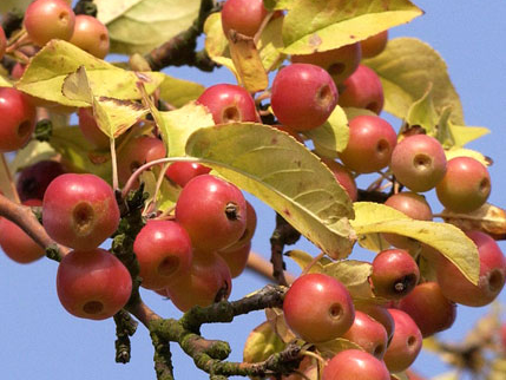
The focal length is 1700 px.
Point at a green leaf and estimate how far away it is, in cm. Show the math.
Position in the image: (280, 179)
Edges: (202, 129), (352, 235)
Span in the image = √((352 − 202)² + (235 − 129)²) = 184 px
Actual span ≈ 6.1 cm
Distance = focal length × actual span / span in the image = 1700 × 6.1 / 184 = 56.4 cm
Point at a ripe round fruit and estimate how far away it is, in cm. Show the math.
Position in the image: (92, 285)
Edges: (57, 272), (129, 296)
Span in the image = √((129 − 57)² + (296 − 272)²) = 76 px
Actual span ≈ 2.5 cm
Distance = focal length × actual span / span in the image = 1700 × 2.5 / 76 = 55.9 cm
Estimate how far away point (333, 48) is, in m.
0.651
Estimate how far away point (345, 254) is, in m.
0.566
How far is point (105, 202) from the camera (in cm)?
54.8
